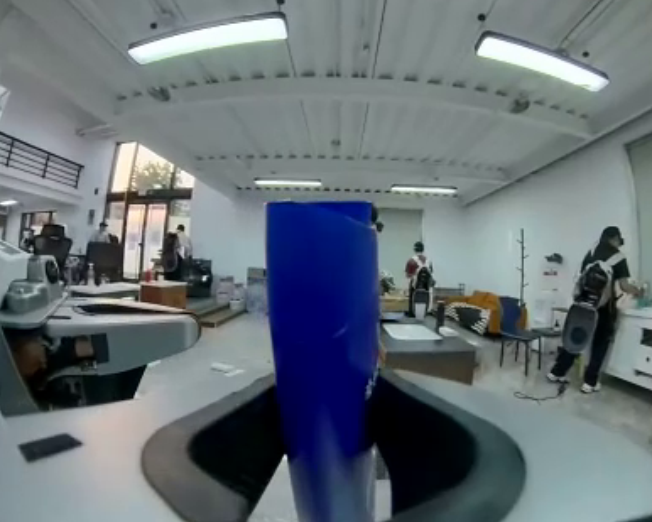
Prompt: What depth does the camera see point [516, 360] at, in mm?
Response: About 2588 mm

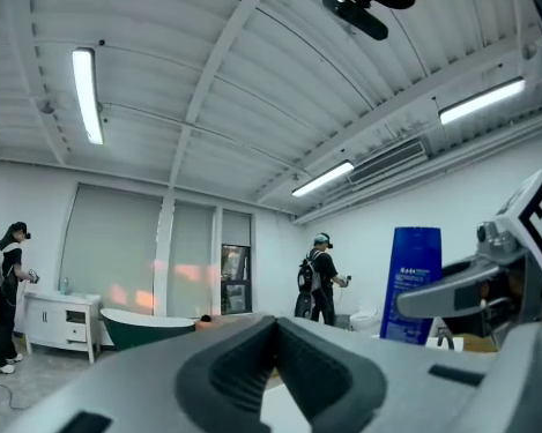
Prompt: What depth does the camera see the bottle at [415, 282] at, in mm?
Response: About 135 mm

